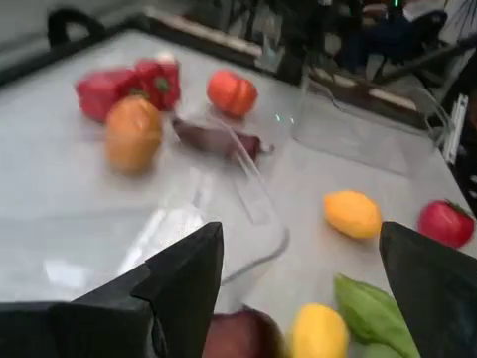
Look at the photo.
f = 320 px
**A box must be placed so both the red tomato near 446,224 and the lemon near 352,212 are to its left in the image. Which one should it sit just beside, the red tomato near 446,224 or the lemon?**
the red tomato

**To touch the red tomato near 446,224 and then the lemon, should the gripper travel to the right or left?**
left

